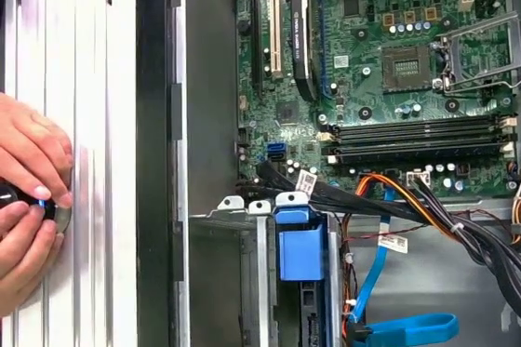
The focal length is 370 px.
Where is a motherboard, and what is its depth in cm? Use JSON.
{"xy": [395, 87], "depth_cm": 33.1}
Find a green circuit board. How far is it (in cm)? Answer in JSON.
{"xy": [358, 45], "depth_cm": 34.1}
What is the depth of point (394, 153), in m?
0.299
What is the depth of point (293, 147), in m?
0.344
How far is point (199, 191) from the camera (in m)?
0.239
